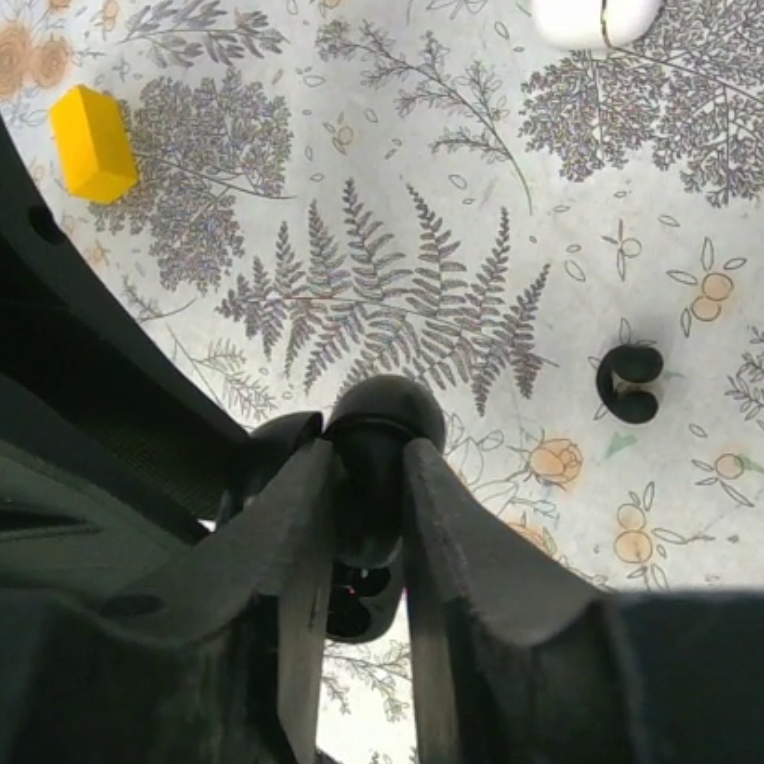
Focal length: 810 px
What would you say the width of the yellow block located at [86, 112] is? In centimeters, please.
~3.5 cm
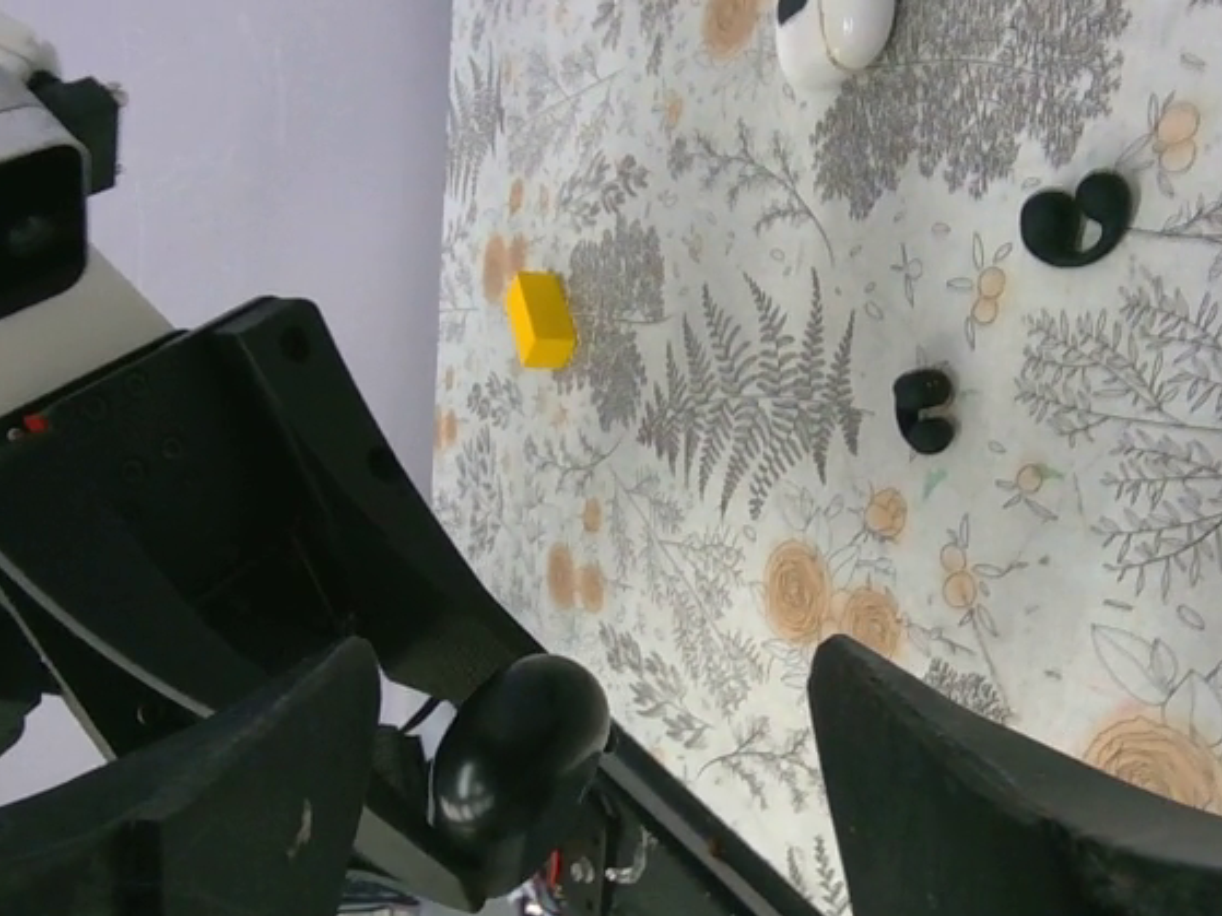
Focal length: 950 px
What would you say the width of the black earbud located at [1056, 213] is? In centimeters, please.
~1.8 cm
